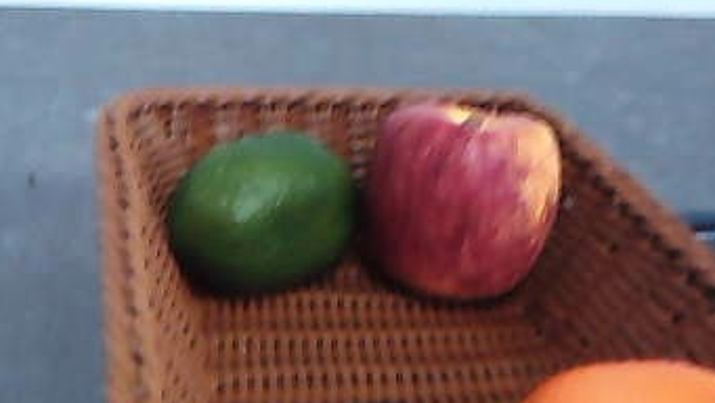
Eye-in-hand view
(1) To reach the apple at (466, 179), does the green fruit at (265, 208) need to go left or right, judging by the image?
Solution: Right.
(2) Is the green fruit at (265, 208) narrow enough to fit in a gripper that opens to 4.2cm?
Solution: Nope.
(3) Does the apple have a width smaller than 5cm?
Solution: Nope.
